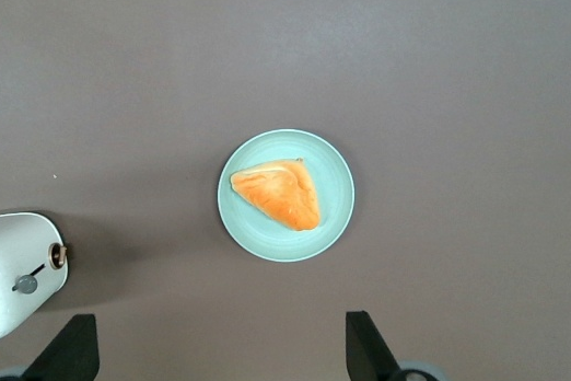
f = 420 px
Answer right or left: where is the button relative to the pastry in the photo?
left
On screen, must the pastry move down or up to reach the button?
down
Robot gripper fingers open to 5 cm: is the pastry too wide to fit between them?
yes
